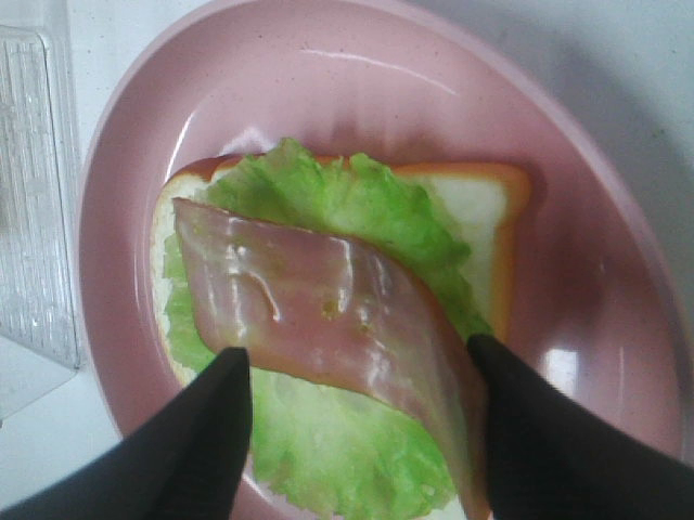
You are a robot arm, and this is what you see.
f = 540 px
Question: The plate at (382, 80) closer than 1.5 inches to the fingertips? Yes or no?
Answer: No

